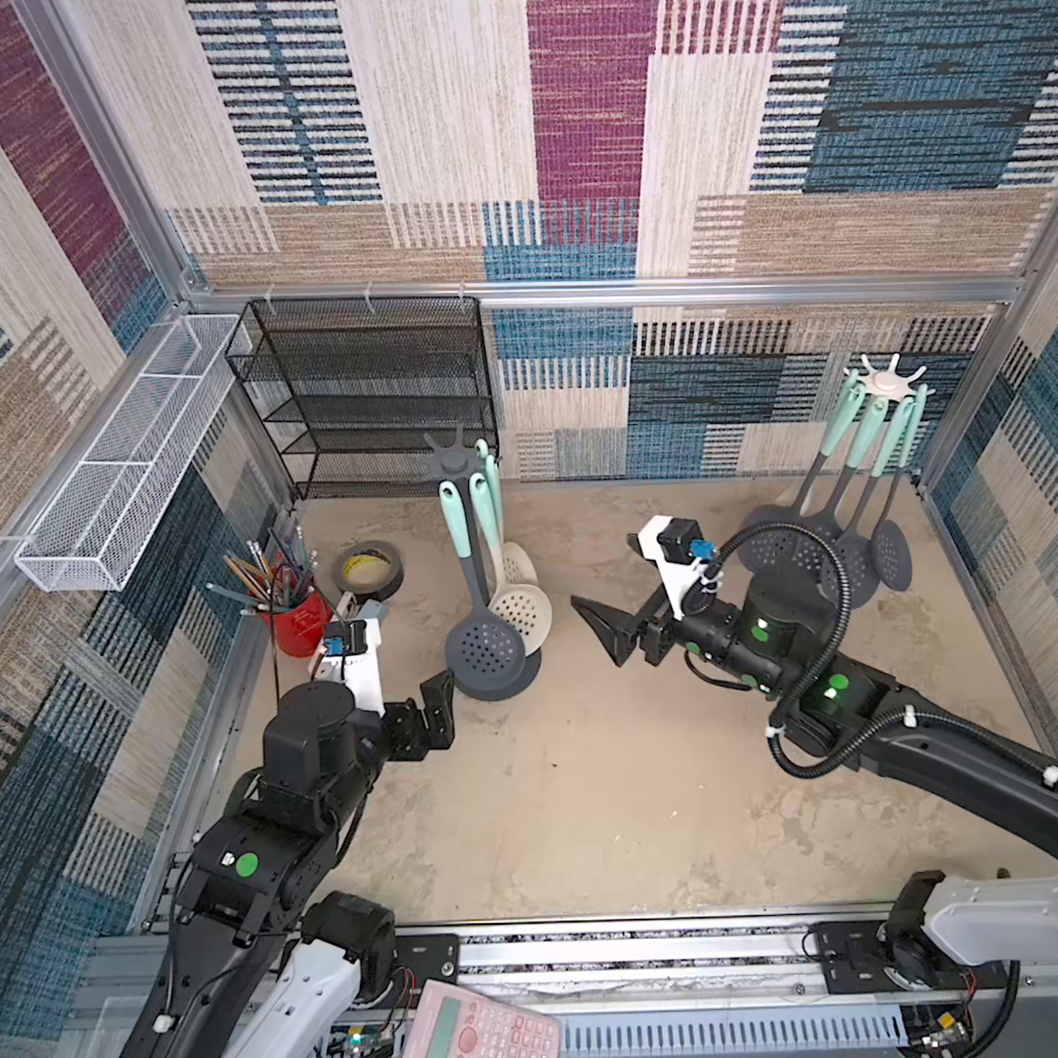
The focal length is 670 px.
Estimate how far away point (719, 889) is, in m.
0.803
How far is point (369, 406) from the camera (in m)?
1.124
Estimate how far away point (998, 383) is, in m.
1.055
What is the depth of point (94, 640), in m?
0.778
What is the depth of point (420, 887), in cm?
81.1
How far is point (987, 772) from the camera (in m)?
0.476
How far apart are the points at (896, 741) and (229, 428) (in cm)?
105.4
